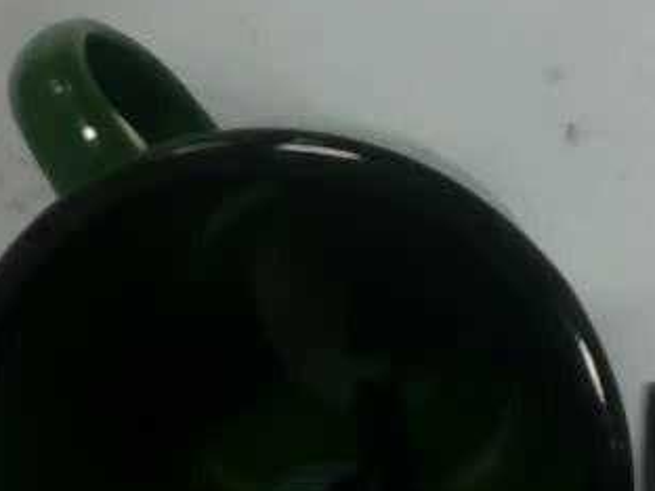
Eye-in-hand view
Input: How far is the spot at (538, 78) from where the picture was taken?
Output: Around 23.3cm.
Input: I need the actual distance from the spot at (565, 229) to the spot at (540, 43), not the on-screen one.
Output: Around 3.5cm.
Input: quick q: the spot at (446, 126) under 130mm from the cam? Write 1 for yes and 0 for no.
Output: 0
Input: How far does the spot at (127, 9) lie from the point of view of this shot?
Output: Around 24.1cm.
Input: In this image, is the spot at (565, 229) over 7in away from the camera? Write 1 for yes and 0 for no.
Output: 1
